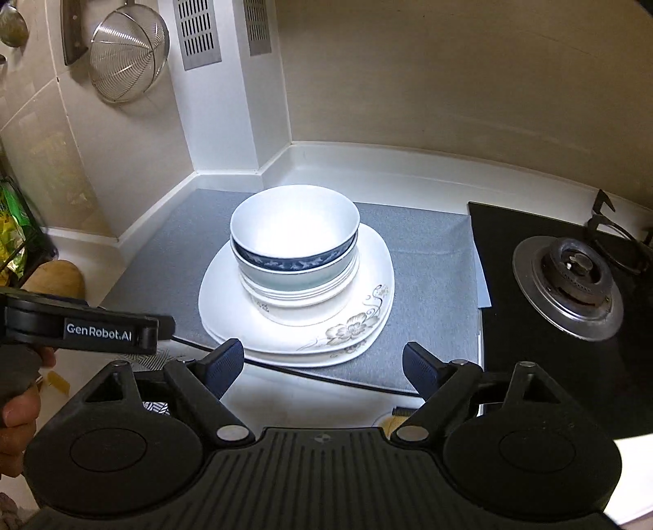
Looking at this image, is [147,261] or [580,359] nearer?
[580,359]

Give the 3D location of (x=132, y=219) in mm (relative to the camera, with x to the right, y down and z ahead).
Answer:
(-314, -89, 419)

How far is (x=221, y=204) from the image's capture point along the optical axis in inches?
19.97

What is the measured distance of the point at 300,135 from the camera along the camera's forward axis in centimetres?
57.8

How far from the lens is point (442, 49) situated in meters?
0.387

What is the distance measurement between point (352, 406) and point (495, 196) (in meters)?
0.467

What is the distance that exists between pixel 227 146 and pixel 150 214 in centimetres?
17.5

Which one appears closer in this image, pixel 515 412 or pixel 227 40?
pixel 515 412

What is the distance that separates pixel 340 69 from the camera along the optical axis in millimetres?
462

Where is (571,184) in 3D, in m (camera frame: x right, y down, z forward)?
(0.499, -0.182, 0.453)

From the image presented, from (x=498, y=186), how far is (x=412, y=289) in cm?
34.4

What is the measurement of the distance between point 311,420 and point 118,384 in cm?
20.2

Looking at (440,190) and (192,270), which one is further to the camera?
(440,190)

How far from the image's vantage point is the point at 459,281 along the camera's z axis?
346 mm

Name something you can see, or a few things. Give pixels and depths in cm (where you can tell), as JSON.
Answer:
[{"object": "corner column", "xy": [228, 102], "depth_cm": 41.9}, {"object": "grey mat", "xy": [171, 261], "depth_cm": 41.6}, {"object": "wire strainer", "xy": [126, 57]}, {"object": "green packet", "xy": [12, 227]}, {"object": "burner", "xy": [567, 282], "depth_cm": 29.6}]

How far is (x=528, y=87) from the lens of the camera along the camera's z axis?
376 millimetres

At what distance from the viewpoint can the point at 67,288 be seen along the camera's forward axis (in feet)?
1.248

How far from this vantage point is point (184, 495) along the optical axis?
0.120 ft
